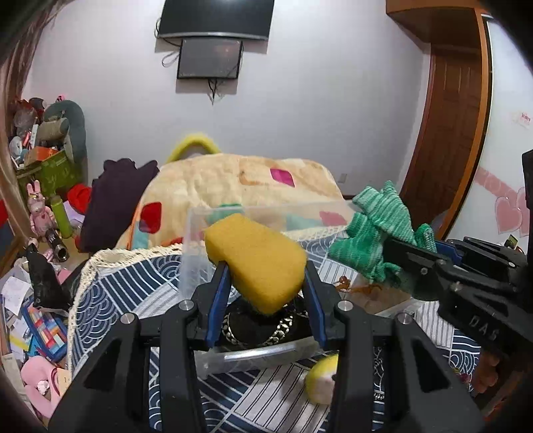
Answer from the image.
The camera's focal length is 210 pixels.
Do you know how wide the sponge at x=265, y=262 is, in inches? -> It's about 1.5 inches across.
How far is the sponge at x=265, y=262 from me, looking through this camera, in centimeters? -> Depth: 10.6 centimeters.
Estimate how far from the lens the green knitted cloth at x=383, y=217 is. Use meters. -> It's roughly 0.129 meters from the lens.
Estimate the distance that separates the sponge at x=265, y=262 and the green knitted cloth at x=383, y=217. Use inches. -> It's about 3.5 inches.
